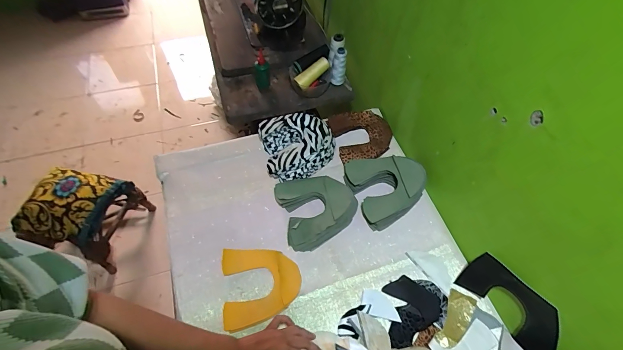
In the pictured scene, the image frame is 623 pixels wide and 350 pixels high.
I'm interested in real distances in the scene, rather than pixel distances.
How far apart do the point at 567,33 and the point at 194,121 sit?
170.8cm

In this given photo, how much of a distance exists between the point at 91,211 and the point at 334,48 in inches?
38.30

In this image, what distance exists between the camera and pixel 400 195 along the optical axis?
0.71m

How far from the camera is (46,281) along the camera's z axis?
0.946 feet

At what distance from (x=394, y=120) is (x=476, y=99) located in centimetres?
33.1

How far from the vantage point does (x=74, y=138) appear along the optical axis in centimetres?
162.1

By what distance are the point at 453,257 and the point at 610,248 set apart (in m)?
0.30

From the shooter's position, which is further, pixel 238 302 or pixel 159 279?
pixel 159 279

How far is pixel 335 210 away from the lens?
691 mm

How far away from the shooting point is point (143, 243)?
140.7 cm

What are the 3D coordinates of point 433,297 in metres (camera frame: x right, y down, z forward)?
(0.245, 0.245, 0.629)

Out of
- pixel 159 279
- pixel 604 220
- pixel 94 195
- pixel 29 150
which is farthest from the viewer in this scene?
pixel 29 150

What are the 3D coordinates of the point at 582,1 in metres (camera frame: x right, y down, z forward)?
(0.310, -0.198, 0.359)

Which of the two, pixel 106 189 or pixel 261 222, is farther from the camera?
pixel 106 189

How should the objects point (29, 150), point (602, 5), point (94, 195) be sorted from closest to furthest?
1. point (602, 5)
2. point (94, 195)
3. point (29, 150)

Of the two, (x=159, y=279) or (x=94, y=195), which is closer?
(x=94, y=195)

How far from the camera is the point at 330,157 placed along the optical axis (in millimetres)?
799

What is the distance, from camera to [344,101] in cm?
96.6

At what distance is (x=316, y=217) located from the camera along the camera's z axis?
0.69 m

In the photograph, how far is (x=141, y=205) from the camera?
4.721 ft

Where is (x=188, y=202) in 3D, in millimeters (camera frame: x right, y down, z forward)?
(-281, 63, 718)

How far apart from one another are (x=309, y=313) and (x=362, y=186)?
0.31 meters

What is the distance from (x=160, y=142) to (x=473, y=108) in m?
1.58
